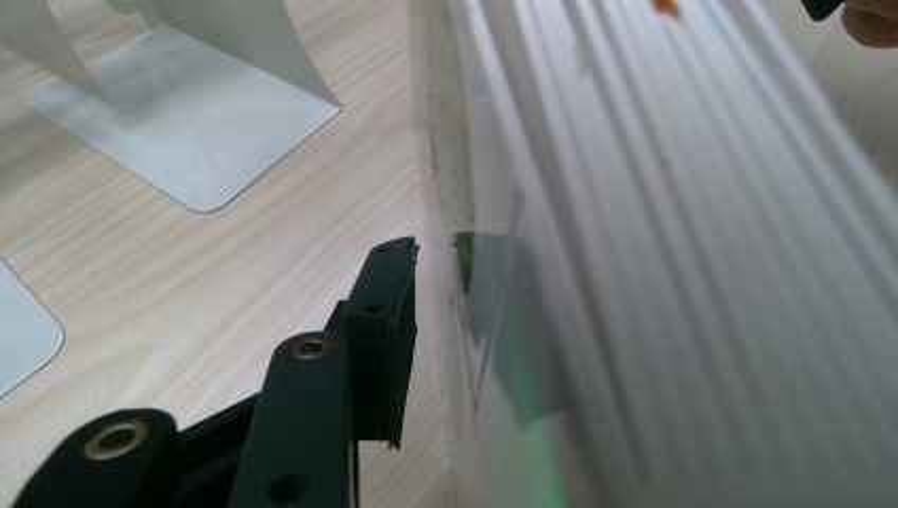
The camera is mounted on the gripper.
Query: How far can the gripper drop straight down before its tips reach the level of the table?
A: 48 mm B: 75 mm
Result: A
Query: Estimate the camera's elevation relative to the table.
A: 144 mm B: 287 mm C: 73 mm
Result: A
